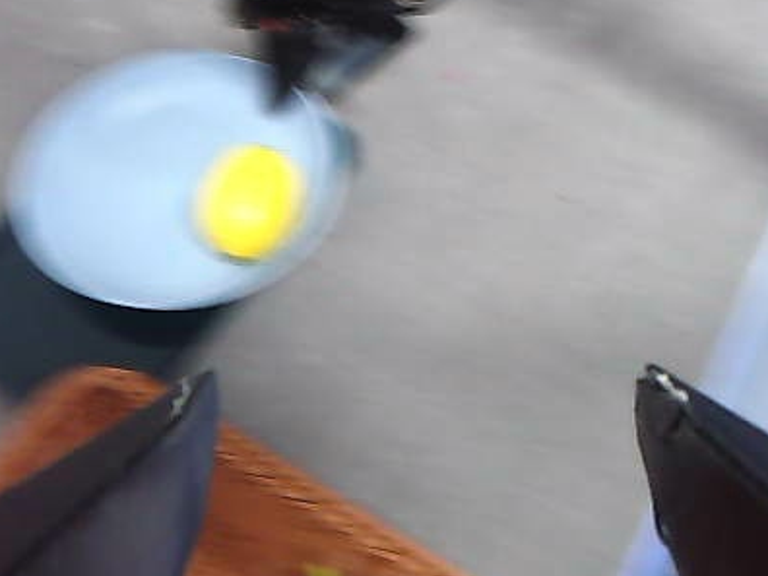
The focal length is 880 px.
Is the breadth of the plate smaller than 50 centimeters? Write 1 for yes and 0 for no.
1
whats closer to the camera the basket or the plate
basket
